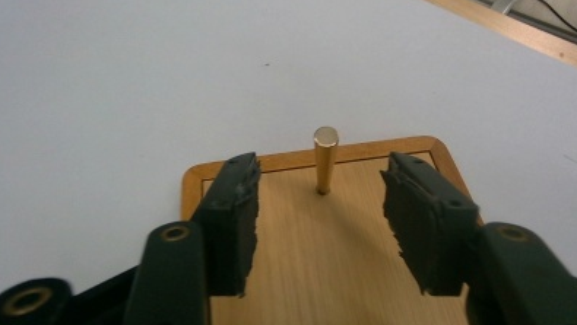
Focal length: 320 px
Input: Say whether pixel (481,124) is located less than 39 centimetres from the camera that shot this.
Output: yes
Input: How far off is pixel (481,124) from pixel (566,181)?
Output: 5.0 centimetres
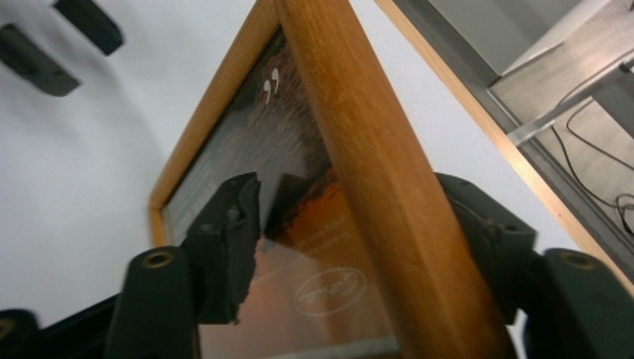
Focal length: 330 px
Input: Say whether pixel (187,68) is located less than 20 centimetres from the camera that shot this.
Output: no
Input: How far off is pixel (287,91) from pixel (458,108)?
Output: 32.0 centimetres
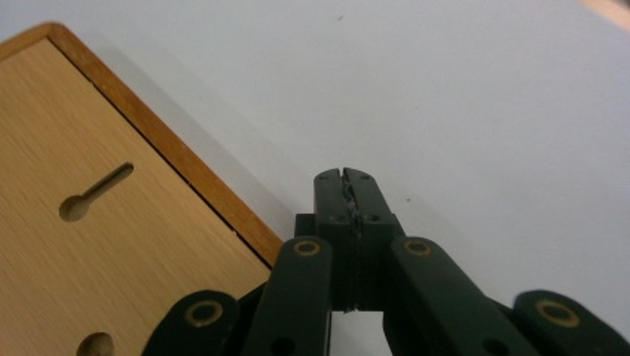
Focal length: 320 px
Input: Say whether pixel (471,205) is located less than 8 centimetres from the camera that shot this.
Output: no
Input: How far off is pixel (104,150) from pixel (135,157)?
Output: 1.2 centimetres
